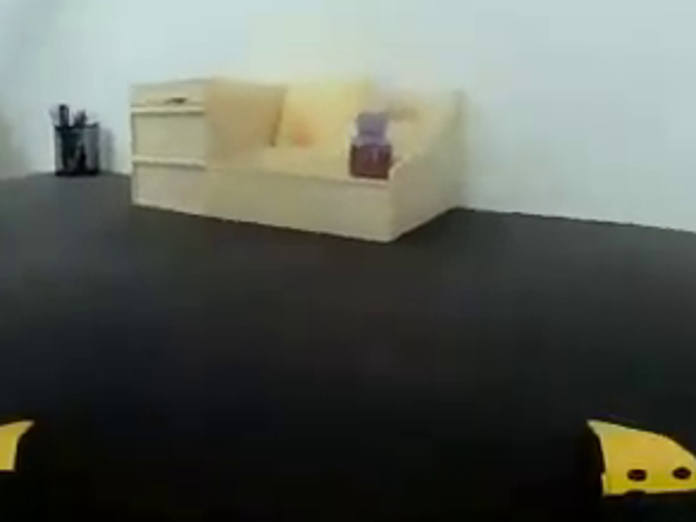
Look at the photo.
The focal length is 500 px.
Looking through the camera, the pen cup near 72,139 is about 0.83 m away.
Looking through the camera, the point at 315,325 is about 0.26 m away.
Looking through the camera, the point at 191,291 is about 0.30 m away.
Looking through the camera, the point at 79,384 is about 0.19 m away.
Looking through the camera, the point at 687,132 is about 0.46 m away.
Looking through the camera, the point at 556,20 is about 0.49 m away.
